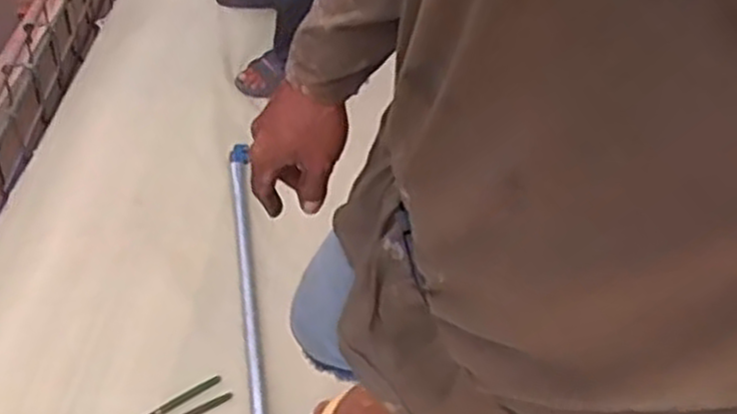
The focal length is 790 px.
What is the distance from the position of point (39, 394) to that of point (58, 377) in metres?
0.048

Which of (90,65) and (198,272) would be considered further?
(90,65)

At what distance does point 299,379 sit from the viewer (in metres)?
1.421

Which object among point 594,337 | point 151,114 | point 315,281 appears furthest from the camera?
point 151,114

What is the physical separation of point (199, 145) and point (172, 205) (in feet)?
0.693

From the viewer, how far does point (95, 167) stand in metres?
1.866

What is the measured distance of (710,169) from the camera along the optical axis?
0.222 metres

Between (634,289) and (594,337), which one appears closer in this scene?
(634,289)

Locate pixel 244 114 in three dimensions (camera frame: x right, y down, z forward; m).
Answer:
(-0.333, -0.248, 2.093)

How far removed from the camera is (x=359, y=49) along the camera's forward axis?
565mm

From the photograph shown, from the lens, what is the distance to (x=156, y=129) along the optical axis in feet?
6.540

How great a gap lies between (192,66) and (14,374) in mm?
1029

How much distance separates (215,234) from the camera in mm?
1812

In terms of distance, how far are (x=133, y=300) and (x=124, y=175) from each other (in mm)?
356

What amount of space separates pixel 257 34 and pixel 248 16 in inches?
3.90

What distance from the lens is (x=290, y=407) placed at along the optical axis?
4.574 ft

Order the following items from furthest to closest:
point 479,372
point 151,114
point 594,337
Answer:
point 151,114 > point 479,372 > point 594,337

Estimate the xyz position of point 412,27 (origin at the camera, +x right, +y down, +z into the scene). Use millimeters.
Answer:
(20, -83, 366)

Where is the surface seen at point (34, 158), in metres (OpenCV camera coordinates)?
(-0.795, -0.117, 1.832)

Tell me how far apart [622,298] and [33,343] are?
4.885ft

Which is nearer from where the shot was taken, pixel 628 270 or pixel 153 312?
pixel 628 270

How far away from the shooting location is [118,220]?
178.3 cm

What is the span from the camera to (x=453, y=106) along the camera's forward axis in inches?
13.39
